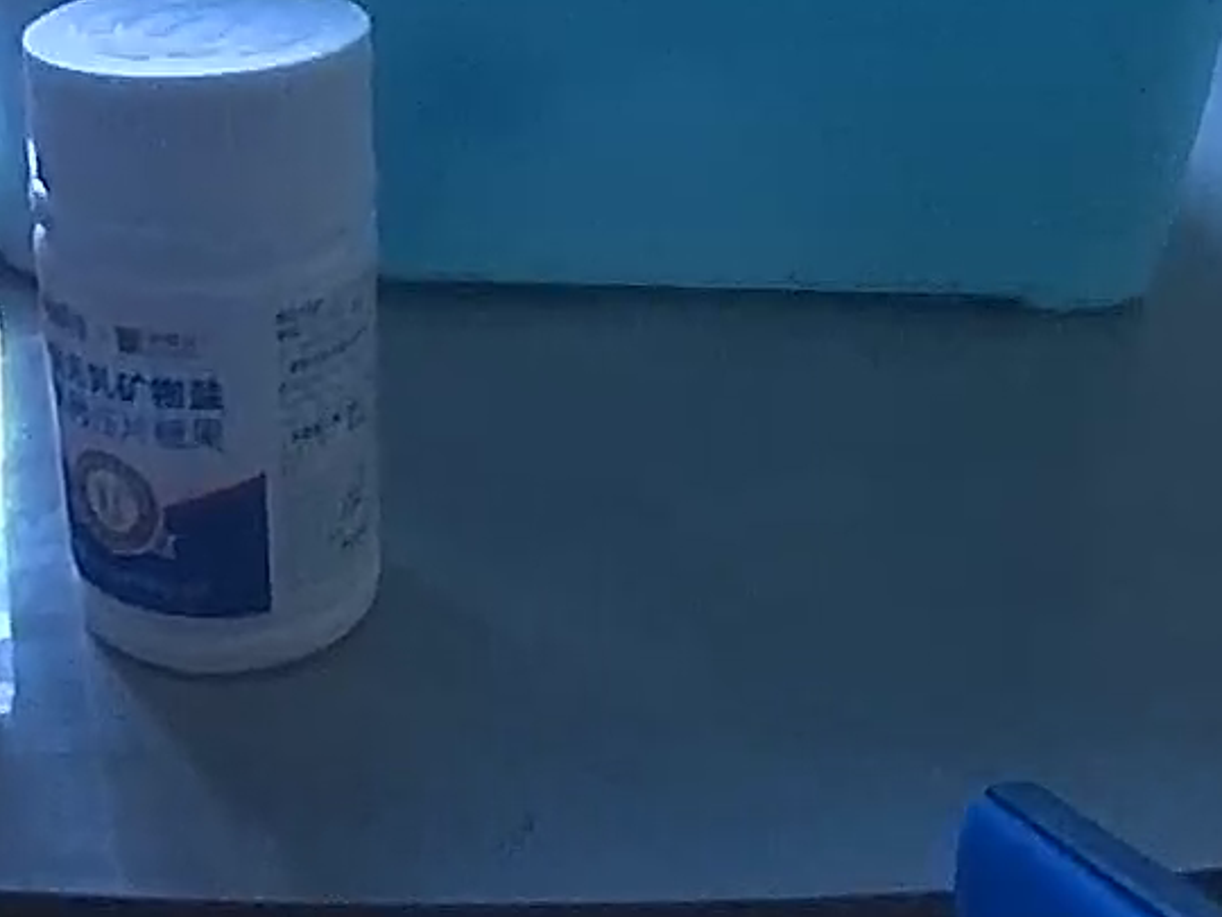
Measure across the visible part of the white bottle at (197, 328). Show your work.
Real size ≈ 4.6 cm
Edges: (44, 335), (378, 321)
Apparent size = √((378 - 44)² + (335 - 321)²) = 334 px
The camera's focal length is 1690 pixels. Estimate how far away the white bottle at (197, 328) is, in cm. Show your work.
Depth = focal length × real size / apparent size = 1690 × 4.6 / 334 = 23.3 cm
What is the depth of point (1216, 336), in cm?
34.6
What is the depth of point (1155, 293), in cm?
36.4
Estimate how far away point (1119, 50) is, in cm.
31.3
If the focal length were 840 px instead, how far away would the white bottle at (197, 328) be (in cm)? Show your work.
Depth = focal length × real size / apparent size = 840 × 4.6 / 334 = 11.6 cm
